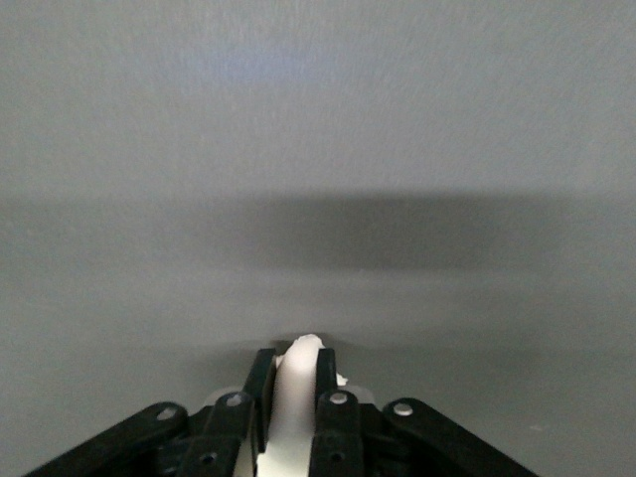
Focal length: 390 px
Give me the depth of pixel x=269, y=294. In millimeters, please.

156mm

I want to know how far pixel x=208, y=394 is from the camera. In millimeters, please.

175mm

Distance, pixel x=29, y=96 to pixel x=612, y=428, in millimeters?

273mm

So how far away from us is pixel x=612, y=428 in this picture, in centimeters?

17.3cm

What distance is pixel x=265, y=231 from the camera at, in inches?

5.8in

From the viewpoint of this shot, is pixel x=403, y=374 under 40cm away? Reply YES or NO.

YES

